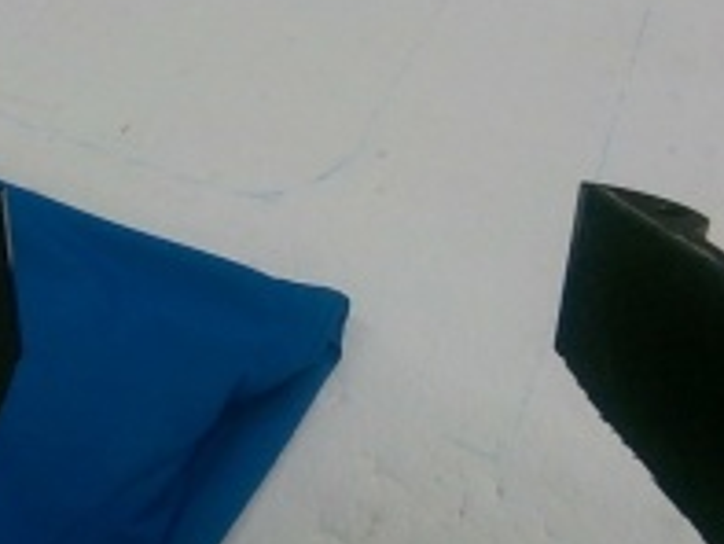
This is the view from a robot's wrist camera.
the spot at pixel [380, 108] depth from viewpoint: 27.7 centimeters
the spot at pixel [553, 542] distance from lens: 18.7 centimeters
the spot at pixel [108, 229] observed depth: 22.3 centimeters
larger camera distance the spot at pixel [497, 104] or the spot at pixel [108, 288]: the spot at pixel [497, 104]
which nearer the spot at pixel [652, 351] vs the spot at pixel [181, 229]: the spot at pixel [652, 351]
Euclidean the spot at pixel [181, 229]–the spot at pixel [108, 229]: 2.3 centimeters
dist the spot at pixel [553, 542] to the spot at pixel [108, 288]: 12.2 centimeters
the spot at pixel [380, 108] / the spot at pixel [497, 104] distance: 3.9 centimeters
